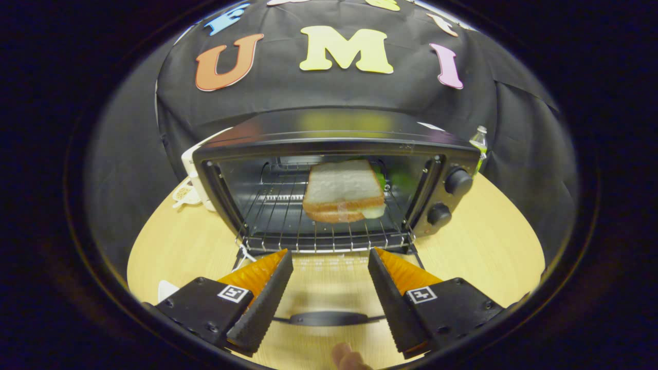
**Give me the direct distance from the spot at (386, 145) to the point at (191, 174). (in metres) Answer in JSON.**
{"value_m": 0.340}

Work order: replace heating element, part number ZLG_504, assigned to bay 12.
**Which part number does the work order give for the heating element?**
The part number given is ZLG_504.

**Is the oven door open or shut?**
Open

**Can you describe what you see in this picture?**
My gripper's two fingers are in front of a toaster oven on a light wooden table, with a sandwich on the rack inside and colourful letters on a dark cloth behind it.

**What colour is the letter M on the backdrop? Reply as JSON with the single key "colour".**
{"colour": "yellow"}

